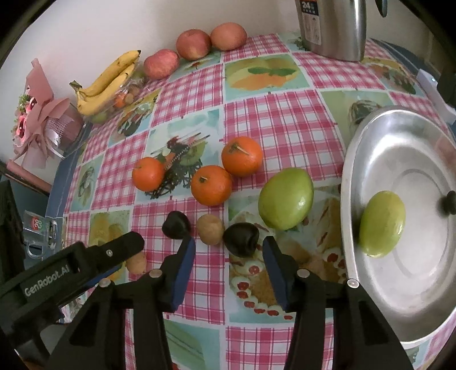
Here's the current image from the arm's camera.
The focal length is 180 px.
Passing an item from the spot of the green mango to the spot of the brown kiwi, which image direction does it move: right or left? -> left
If the picture were rotated 90 degrees to the right, would the green mango sit below or above the brown kiwi? -> below
